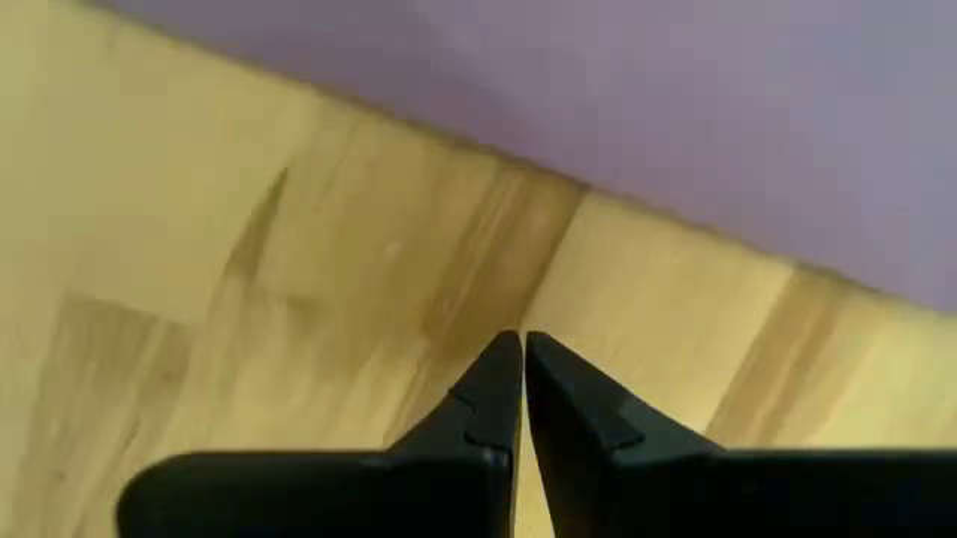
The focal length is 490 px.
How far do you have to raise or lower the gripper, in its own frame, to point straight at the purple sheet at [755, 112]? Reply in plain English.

It's 0.052 meters up.

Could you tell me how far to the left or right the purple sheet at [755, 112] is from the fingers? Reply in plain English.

It's 0.058 meters to the right.

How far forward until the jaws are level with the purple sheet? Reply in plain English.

0.031 meters or so.

